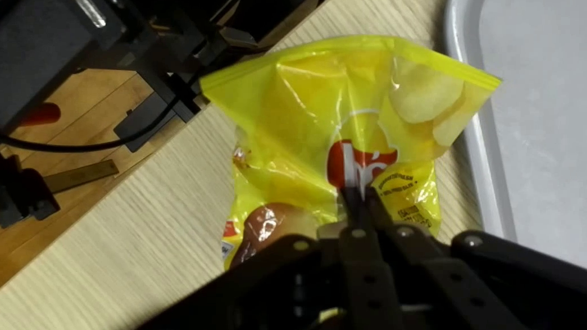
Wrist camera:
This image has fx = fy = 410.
estimated depth of point column 134, row 175: 266 millimeters.
depth to point column 135, row 102: 1016 millimeters.
distance camera to point column 576, row 125: 230 millimeters.
proximity winner point column 434, row 153 vs point column 433, row 269: Point column 433, row 269.
foreground pick, point column 67, row 22 vs point column 46, row 290: Point column 67, row 22.
point column 433, row 269 ↔ point column 67, row 22 distance: 226 millimeters.
point column 46, row 290 to point column 576, row 125 straight line: 353 millimeters.
